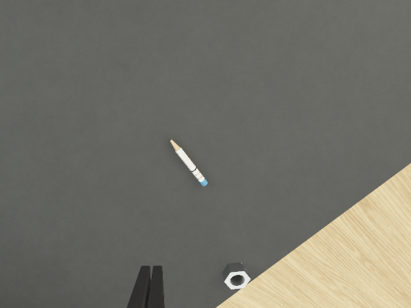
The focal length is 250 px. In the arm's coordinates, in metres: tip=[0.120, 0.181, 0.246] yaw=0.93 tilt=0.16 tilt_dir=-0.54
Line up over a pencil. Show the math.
Pencil: at (189, 164)
Spot straight below the gripper: (164, 133)
Gap right in the image ≈ 0.033 m
Gap up in the image ≈ -0.040 m
Image right, in the arm's axes = (cos(yaw), sin(yaw)) = (cos(0.93), sin(0.93)) = (0.598, 0.802)
Image up, in the arm's axes = (-sin(yaw), cos(yaw)) = (-0.802, 0.598)
Move = gap right × image right + gap up × image up = 0.033 × (0.598, 0.802) + (-0.040) × (-0.802, 0.598) = (0.052, 0.003) m
Goal = tip + move = (0.120, 0.181) + (0.052, 0.003) = (0.172, 0.184) m
Distance to move = √(0.052² + 0.003²) = 0.052 m
Lined up already (within 0.02 m)? 0.052 ≥ 0.02, so no
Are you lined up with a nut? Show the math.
Nut: at (237, 279)
Spot straight below the gripper: (164, 133)
Gap right in the image ≈ 0.121 m
Gap up in the image ≈ -0.257 m
Image right, in the arm's axes = (cos(yaw), sin(yaw)) = (cos(0.93), sin(0.93)) = (0.598, 0.802)
Image up, in the arm's axes = (-sin(yaw), cos(yaw)) = (-0.802, 0.598)
Move = gap right × image right + gap up × image up = 0.121 × (0.598, 0.802) + (-0.257) × (-0.802, 0.598) = (0.278, -0.057) m
Goal = tip + move = (0.120, 0.181) + (0.278, -0.057) = (0.398, 0.124) m
Distance to move = √(0.278² + (-0.057)²) = 0.284 m
Lined up (within 0.02 m)? 0.284 ≥ 0.02, so no
